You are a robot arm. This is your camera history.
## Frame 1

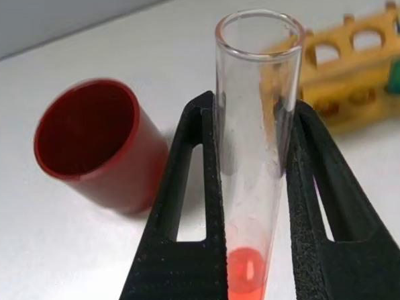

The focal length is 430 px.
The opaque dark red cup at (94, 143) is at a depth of 14.5 inches.
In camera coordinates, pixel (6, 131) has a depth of 18.2 inches.
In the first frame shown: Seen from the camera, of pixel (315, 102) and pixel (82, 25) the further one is pixel (82, 25).
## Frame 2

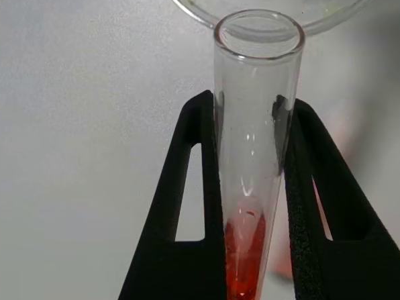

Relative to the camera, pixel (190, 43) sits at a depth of 7.7 inches.
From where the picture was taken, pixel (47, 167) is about 10.5 inches away.
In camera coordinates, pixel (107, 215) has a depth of 10.6 inches.
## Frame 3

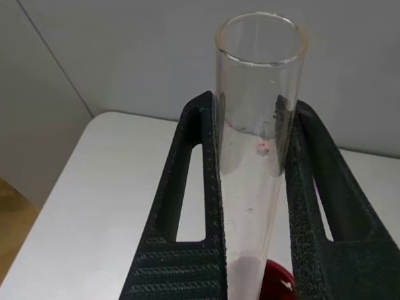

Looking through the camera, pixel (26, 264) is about 18.6 inches away.
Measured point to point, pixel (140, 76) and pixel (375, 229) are 16.6 inches apart.
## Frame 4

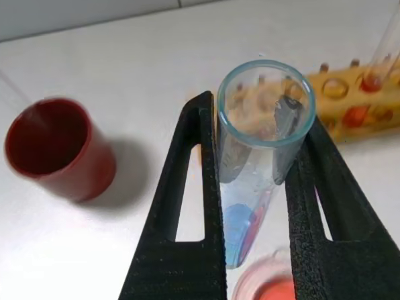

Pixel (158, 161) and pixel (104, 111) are 3.8 inches apart.
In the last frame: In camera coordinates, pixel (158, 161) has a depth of 18.6 inches.
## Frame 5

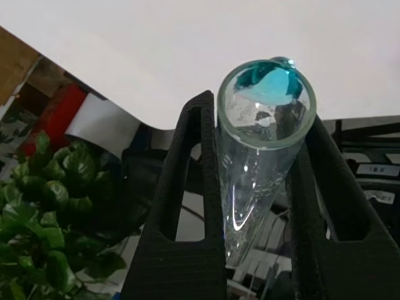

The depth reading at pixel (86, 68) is 19.0 inches.
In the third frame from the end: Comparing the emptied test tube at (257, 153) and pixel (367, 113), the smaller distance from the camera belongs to the emptied test tube at (257, 153).
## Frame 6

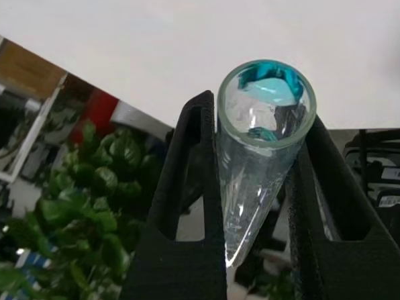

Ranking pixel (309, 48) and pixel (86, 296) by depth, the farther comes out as pixel (86, 296).
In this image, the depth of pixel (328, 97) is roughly 11.6 inches.
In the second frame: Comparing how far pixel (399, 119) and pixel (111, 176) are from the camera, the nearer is pixel (399, 119).
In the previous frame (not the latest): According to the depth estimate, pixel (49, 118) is 98.6 inches from the camera.
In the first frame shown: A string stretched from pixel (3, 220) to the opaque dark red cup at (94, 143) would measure 4.9 inches.
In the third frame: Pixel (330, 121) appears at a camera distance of 17.3 inches.
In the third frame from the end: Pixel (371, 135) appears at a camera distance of 17.5 inches.
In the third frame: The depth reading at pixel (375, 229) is 3.2 inches.
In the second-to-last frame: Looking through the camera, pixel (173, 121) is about 20.3 inches away.
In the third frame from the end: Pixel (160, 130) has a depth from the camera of 19.2 inches.
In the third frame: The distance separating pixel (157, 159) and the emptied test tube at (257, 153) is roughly 15.9 inches.
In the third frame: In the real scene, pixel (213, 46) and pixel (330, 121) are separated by 5.7 inches, point to point.
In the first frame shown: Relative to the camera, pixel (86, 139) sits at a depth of 14.2 inches.
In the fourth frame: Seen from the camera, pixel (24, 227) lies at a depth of 18.3 inches.
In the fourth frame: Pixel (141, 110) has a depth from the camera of 19.8 inches.
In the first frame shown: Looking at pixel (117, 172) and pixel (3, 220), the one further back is pixel (3, 220).
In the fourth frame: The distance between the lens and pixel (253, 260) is 16.3 inches.
